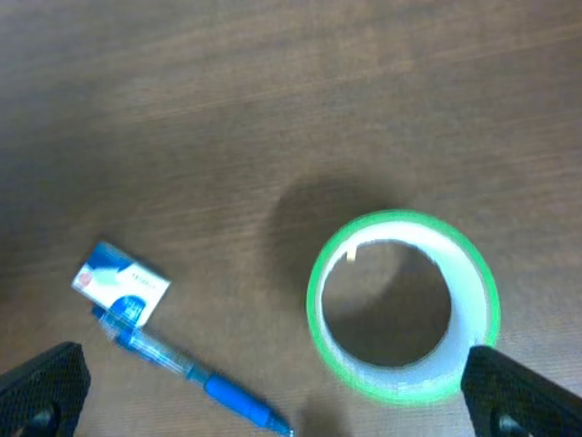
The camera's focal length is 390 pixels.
lateral offset of the green tape roll seen at (x=395, y=379) from the gripper fingers? [mm] Positive means left.
=> -60
In gripper-forward terms, how far away is the green tape roll seen at (x=395, y=379) from the tips? [mm]
=> 76
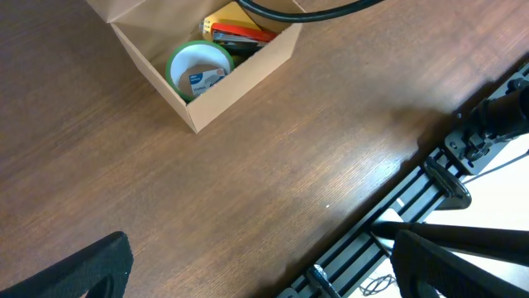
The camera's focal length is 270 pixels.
lateral offset of the container seen at (x=249, y=69) from the gripper fingers? [mm] Positive means left.
=> 19
In gripper-forward terms, how far away is the container seen at (x=249, y=69) from the tips? [mm]
=> 266
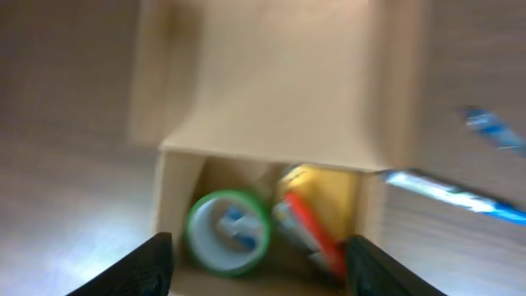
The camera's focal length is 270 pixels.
lateral offset of the roll seen at (x=228, y=232) from the gripper fingers? [mm] Count left as positive.
=> 40
In gripper-forward terms, how far away is the box seen at (x=279, y=82) from the tips? [mm]
=> 149
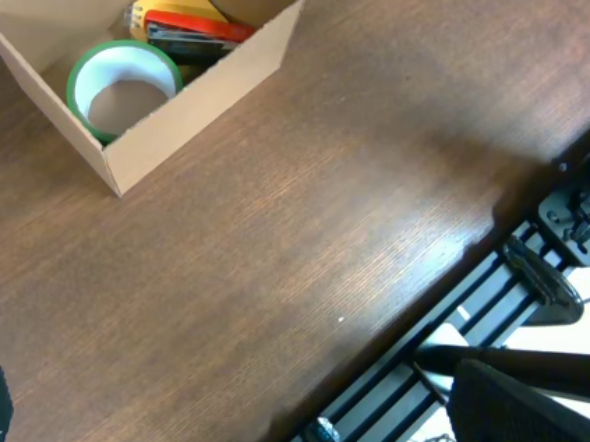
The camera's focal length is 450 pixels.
lateral offset of the roll seen at (x=123, y=89) from the gripper fingers? [mm] Use signs: + is left.
=> 98
In gripper-forward terms, how far away is the roll seen at (x=123, y=89) from the tips? [mm]
=> 338
